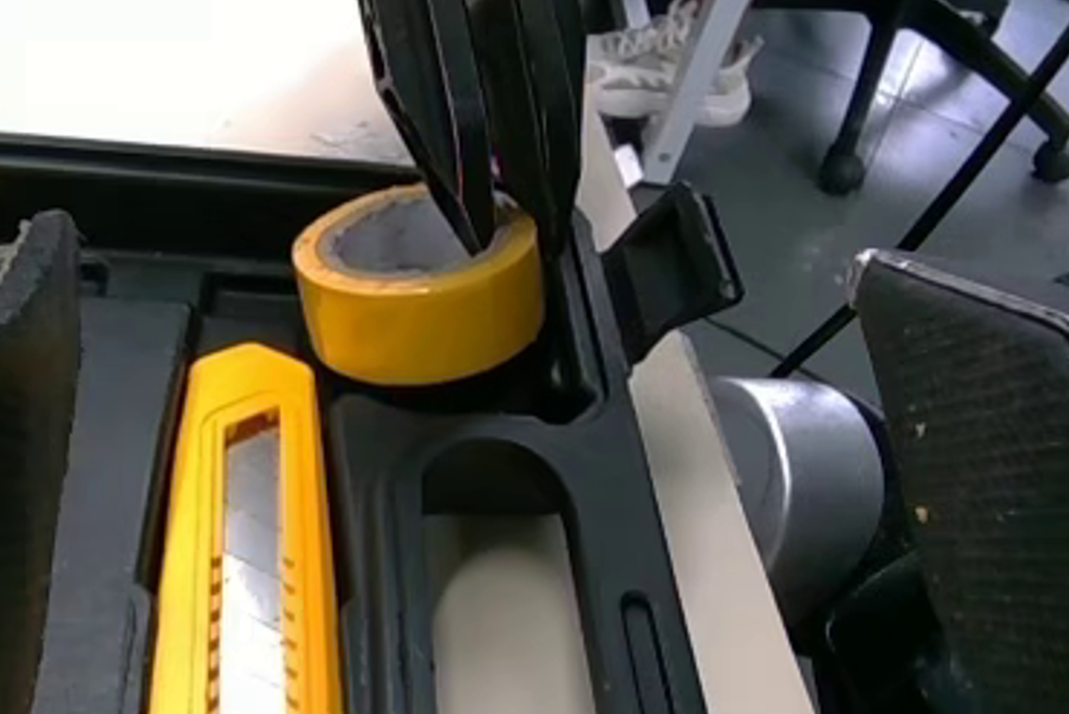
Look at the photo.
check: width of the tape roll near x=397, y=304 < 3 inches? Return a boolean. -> true
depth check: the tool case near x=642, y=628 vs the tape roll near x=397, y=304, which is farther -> the tape roll
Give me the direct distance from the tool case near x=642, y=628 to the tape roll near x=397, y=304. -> 2.8 inches
